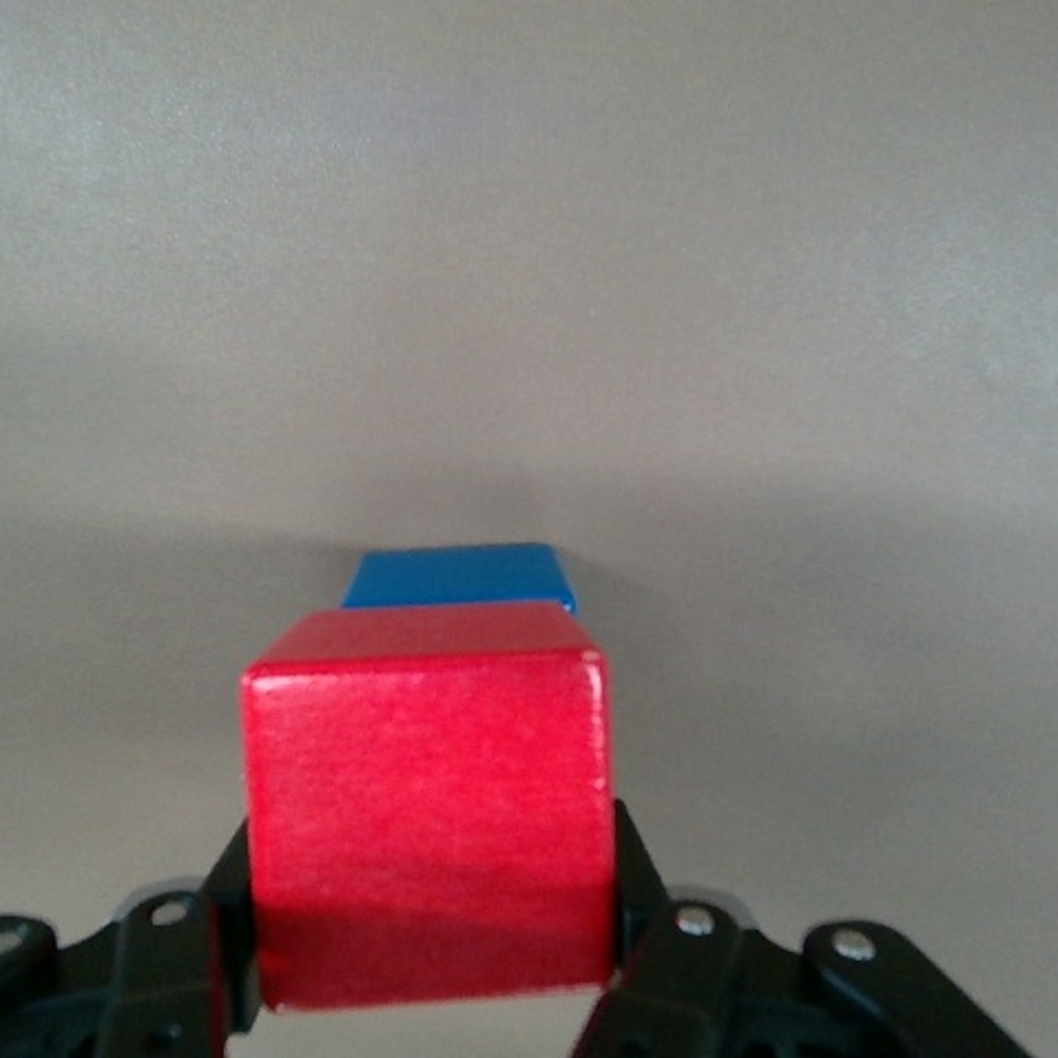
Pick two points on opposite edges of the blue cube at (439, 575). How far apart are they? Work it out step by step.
Real span ≈ 5.0 cm
Edge pixels: (356, 573), (566, 579)
Span in the image = √((566 − 356)² + (579 − 573)²) = 210 px
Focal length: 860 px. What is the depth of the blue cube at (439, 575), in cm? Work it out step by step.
Distance = focal length × real span / span in the image = 860 × 5.0 / 210 = 20.5 cm
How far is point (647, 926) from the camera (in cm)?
11.7
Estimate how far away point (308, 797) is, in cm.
11.6
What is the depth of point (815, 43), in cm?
20.2
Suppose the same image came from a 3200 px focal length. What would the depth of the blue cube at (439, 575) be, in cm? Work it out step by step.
Distance = focal length × real span / span in the image = 3200 × 5.0 / 210 = 76.2 cm
